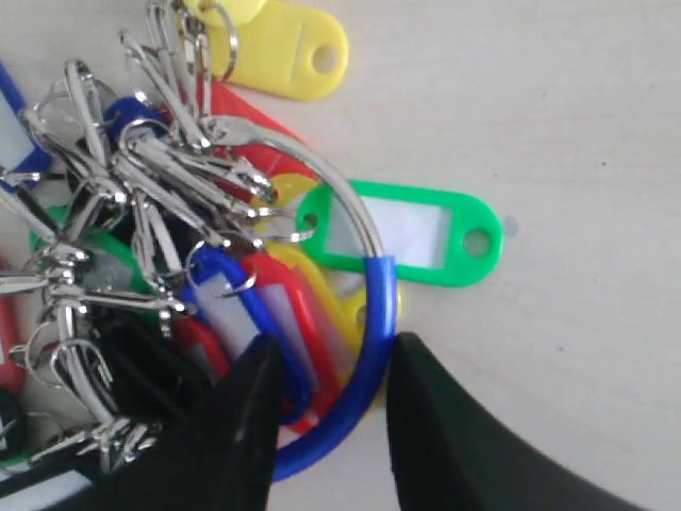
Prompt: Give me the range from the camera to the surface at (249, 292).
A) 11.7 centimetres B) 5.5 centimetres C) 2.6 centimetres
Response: A

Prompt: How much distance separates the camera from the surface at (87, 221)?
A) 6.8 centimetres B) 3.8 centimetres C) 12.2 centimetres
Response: C

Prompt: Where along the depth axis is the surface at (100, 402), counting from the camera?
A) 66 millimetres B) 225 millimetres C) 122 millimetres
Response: C

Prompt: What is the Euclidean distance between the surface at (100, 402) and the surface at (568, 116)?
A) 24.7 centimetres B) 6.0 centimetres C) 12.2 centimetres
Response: C

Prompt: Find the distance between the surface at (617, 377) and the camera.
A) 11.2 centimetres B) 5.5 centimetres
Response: A

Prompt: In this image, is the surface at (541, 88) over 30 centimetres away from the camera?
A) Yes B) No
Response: B

